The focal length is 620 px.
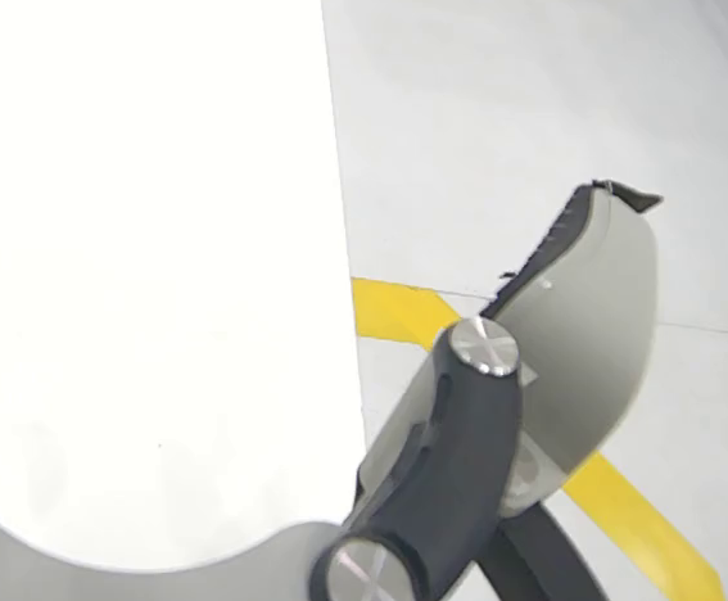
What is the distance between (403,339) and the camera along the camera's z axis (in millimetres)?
1075

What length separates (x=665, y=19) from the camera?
6.148 ft

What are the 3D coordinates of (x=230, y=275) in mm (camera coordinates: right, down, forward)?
(-63, -10, 291)

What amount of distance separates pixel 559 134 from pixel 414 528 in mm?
1481

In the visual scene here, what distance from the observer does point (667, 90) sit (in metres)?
1.71

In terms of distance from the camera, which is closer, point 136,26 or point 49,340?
point 49,340

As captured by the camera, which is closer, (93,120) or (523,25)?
(93,120)

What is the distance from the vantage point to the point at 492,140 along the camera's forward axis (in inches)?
53.15

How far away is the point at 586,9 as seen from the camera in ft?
5.66

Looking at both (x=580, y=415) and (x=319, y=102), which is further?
(x=319, y=102)

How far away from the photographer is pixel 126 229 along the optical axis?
27.4 centimetres

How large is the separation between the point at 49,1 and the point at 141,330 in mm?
198

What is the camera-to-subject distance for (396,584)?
68 millimetres

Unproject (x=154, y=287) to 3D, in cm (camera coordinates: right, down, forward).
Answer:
(-9.4, -0.3, 27.2)

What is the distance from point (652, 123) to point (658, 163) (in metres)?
0.12

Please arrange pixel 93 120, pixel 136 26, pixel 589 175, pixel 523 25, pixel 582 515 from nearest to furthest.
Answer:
pixel 93 120 < pixel 136 26 < pixel 582 515 < pixel 589 175 < pixel 523 25

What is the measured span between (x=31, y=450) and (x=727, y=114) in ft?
6.32

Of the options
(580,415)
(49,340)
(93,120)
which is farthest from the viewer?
(93,120)

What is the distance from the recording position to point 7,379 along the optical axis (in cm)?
23.0

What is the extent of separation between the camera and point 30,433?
229mm

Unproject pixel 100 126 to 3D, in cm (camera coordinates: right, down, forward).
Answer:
(-13.1, -8.4, 28.3)

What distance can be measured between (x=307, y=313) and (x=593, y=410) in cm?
21.9

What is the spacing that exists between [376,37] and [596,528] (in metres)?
0.97
